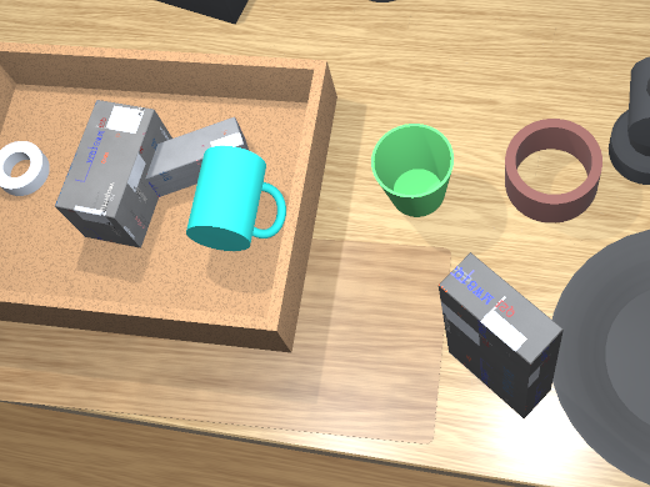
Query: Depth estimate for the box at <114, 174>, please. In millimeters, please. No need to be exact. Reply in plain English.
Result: The distance from the camera to the box at <114, 174> is 1013 millimetres.
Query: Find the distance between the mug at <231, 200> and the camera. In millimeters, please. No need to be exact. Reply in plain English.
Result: The image puts the mug at <231, 200> at a depth of 986 millimetres.
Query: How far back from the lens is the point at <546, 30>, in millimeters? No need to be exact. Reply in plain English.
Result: As far as I can tell, the point at <546, 30> is 1098 millimetres from the camera.
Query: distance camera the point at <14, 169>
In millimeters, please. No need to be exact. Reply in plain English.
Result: The point at <14, 169> lies at roughly 1134 millimetres from the camera.
